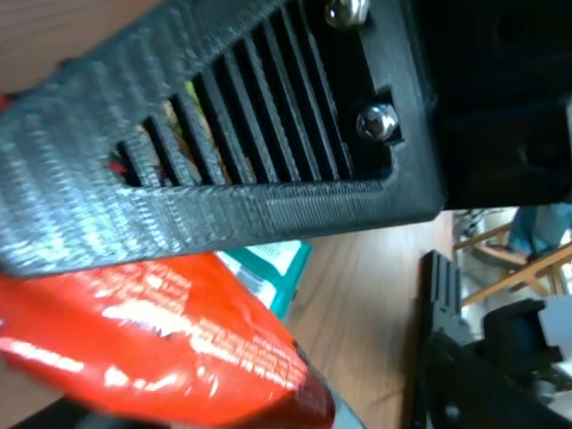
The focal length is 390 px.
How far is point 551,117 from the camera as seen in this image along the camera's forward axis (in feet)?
0.23

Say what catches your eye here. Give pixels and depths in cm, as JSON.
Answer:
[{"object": "red wrapper", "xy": [151, 322], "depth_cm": 5.6}, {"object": "teal packet", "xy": [269, 262], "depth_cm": 42.5}]

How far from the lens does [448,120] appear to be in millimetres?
81

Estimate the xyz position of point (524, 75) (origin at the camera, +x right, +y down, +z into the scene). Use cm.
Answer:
(4.8, -2.8, 7.6)

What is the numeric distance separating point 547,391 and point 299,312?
241mm

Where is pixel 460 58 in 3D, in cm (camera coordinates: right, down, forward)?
(3.7, -3.3, 8.1)

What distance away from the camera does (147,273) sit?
0.06 metres

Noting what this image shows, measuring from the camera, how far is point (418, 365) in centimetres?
47.3

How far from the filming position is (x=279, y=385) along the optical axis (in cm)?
7.2

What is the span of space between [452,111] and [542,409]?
2.31 inches

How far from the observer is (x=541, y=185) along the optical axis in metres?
0.07

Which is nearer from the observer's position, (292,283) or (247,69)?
(247,69)

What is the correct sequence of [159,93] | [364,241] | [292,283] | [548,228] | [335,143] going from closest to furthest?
[159,93] < [335,143] < [292,283] < [364,241] < [548,228]

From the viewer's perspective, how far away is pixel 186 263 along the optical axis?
61mm

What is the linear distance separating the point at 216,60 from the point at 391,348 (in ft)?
1.55

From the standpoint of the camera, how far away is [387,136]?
7.5cm

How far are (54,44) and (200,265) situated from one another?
50.8 cm

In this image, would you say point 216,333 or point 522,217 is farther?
point 522,217
